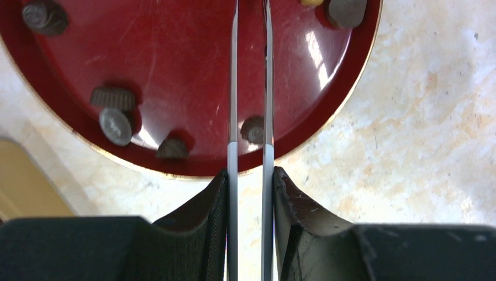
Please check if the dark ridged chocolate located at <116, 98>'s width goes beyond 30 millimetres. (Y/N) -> N.
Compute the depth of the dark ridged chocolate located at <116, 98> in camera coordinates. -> 8.3 inches.
